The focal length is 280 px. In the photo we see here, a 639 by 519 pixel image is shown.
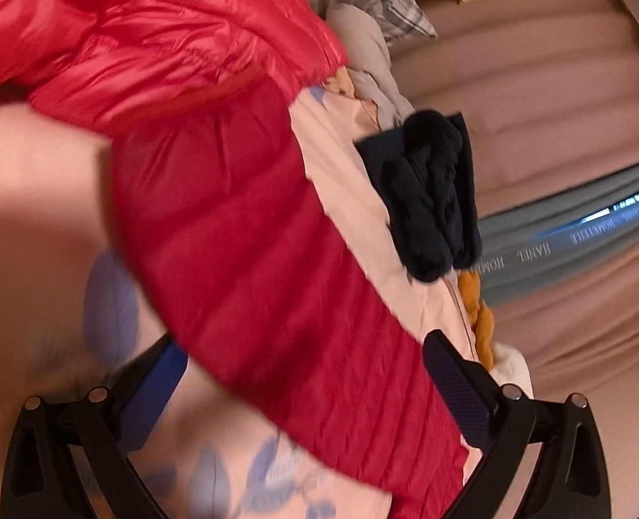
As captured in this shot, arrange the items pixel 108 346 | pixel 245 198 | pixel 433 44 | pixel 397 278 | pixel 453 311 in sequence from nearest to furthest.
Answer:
pixel 108 346 → pixel 245 198 → pixel 397 278 → pixel 453 311 → pixel 433 44

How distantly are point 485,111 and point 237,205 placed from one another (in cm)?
130.7

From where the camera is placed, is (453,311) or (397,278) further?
(453,311)

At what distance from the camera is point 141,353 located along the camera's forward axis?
9.6cm

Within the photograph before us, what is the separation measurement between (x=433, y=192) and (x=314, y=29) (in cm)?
34.1

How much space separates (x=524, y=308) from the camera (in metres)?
1.13

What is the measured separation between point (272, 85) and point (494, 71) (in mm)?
1303

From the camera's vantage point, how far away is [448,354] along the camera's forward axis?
0.301 ft

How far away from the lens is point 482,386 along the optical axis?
71 mm

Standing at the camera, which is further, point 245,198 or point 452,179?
point 452,179

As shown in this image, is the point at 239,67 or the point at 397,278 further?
the point at 397,278

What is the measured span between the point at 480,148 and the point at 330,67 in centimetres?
108.8

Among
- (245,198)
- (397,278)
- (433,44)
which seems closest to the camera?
(245,198)

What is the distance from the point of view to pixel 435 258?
474mm

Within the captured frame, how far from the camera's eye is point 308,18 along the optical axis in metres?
0.23

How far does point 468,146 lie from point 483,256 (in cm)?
91.3

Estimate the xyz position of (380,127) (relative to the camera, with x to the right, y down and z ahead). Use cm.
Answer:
(11.9, -25.3, 49.5)

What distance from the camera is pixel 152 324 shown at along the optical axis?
0.10 m

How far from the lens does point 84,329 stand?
0.252ft

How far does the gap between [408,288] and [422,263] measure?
52 millimetres

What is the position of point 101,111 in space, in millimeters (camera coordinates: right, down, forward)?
(-107, -73, 94)

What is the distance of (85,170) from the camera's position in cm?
9.2

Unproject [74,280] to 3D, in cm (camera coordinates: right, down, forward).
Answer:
(-9.4, 0.9, 7.8)
